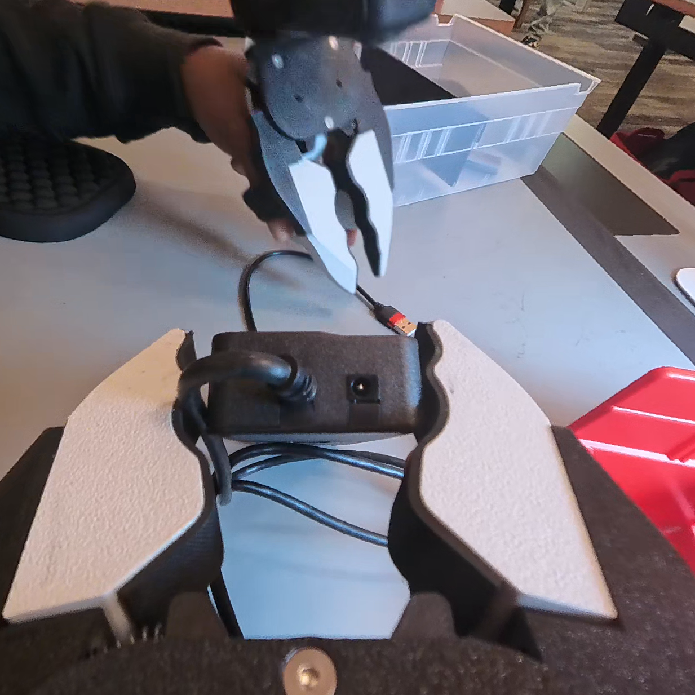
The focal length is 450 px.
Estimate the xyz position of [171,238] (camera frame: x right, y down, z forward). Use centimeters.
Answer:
(-14.6, -8.8, 36.0)

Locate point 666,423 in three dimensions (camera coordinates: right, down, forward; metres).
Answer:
(0.142, 0.035, 0.218)

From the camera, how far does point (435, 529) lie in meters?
0.070

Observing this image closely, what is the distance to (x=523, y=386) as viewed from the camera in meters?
0.325

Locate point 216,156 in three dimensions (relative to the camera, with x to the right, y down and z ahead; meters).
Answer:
(-0.137, -0.193, 0.457)

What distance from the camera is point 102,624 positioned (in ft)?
0.185

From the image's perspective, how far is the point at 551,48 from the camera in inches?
153.95

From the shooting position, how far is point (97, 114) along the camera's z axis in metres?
0.310

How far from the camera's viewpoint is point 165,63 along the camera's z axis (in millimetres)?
289

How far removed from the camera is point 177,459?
7.9 cm

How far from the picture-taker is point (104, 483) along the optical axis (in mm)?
73

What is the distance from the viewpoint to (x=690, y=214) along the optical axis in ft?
1.818

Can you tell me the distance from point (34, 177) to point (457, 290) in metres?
0.355
